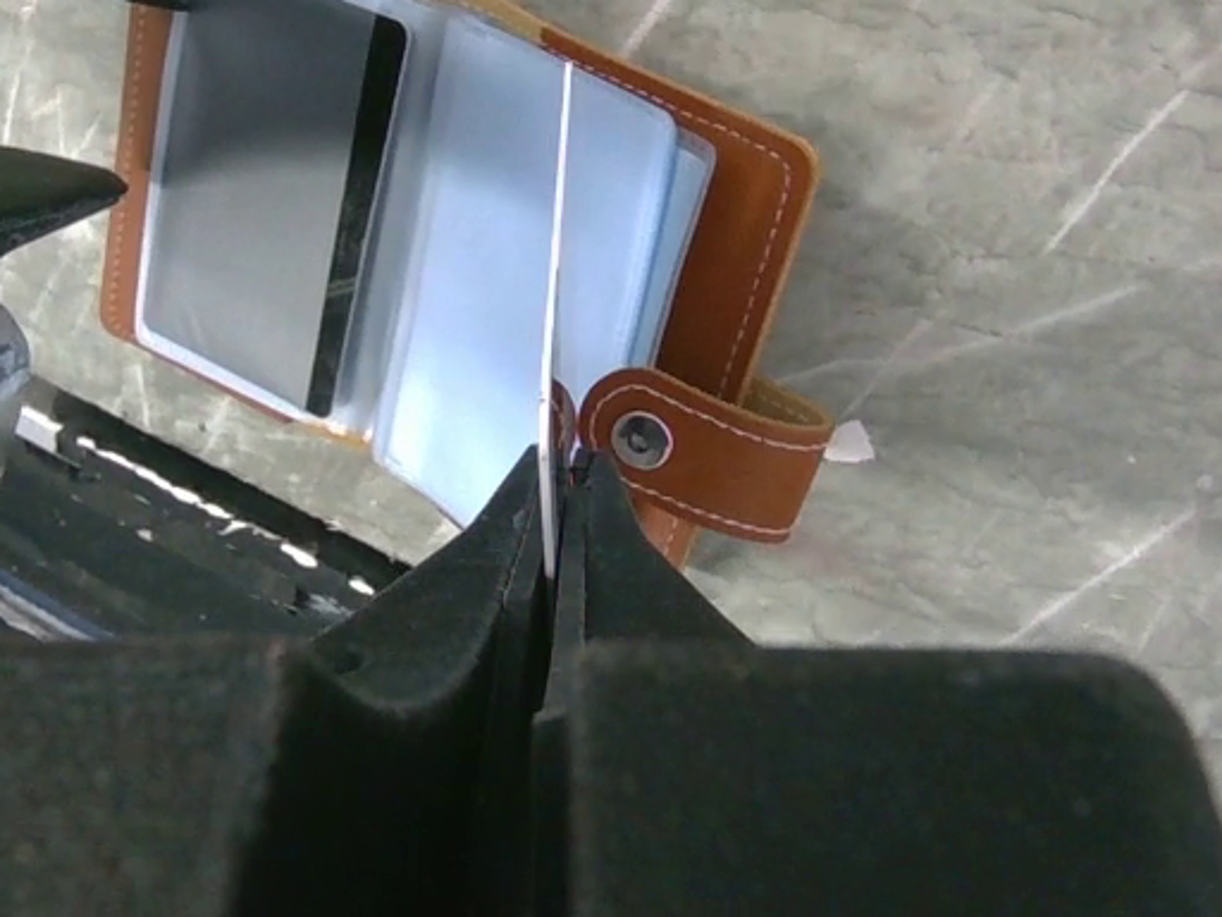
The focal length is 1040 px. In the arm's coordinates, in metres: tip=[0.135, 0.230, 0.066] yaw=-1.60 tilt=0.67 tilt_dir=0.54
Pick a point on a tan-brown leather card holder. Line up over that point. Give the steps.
Tan-brown leather card holder: pixel (726, 476)
Going straight down, the gripper lands at: (680, 367)
Offset right in the image ≈ 0.017 m
Offset up in the image ≈ -0.008 m
Image right, in the arm's axes = (cos(yaw), sin(yaw)) = (cos(-1.60), sin(-1.60)) = (-0.029, -1.000)
Image up, in the arm's axes = (-sin(yaw), cos(yaw)) = (1.000, -0.029)
Move = offset right · image right + offset up · image up = 0.017 · (-0.029, -1.000) + (-0.008) · (1.000, -0.029) = (-0.008, -0.017) m
Target = tip + move = (0.135, 0.230) + (-0.008, -0.017) = (0.127, 0.213) m
Length of the move = √((-0.008)² + (-0.017)²) = 0.019 m
Lined up to begin with (within 0.02 m)? 0.019 < 0.02, so yes
